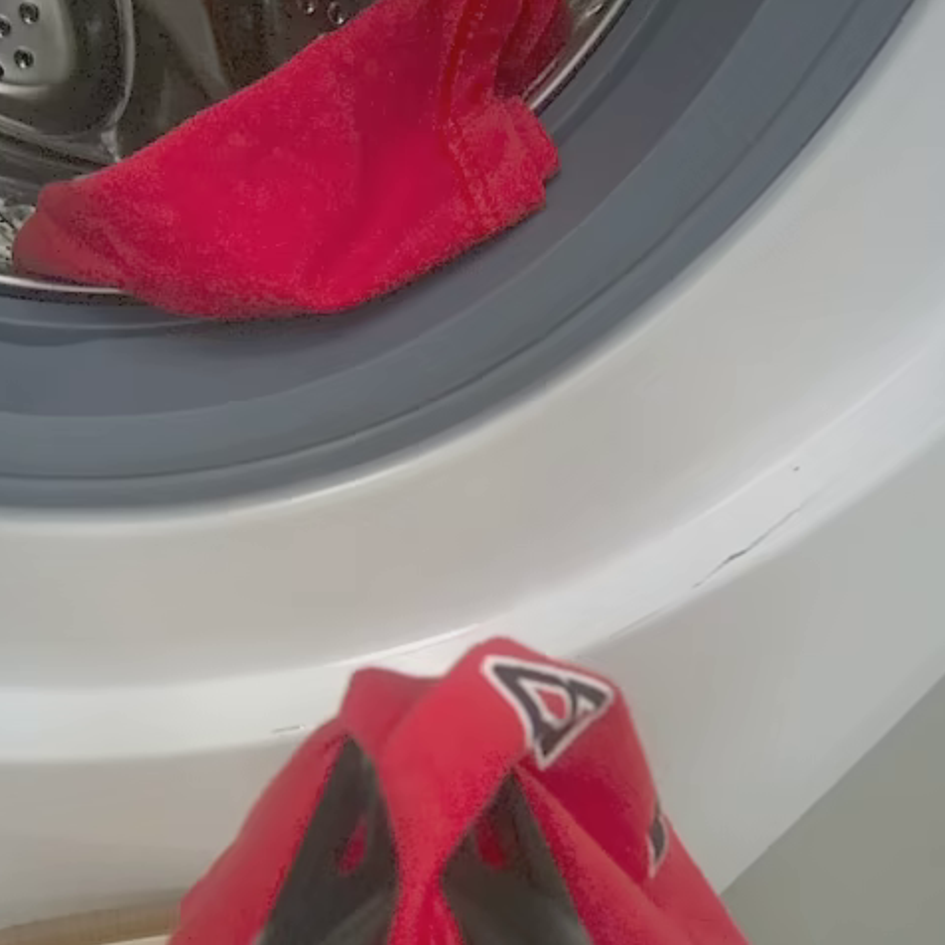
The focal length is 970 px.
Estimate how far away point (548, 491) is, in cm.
24.4
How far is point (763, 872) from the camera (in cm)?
57.3
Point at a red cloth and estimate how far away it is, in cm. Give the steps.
Position in the image: (370, 157)
Endpoints: (134, 295), (567, 29)
Apparent size = √((567 − 134)² + (295 − 29)²) = 508 px
Actual size ≈ 11.4 cm
Distance = focal length × actual size ÷ apparent size = 970 × 11.4 ÷ 508 = 21.8 cm
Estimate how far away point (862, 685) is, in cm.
30.8
